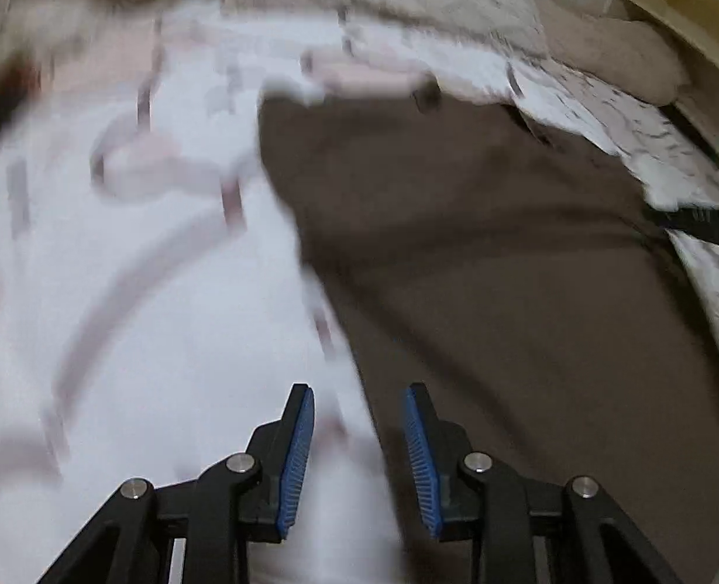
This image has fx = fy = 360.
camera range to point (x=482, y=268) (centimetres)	21
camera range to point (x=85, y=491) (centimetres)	10
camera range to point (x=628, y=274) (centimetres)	25
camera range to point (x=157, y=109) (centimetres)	24
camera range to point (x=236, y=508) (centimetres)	6
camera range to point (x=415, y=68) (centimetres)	37
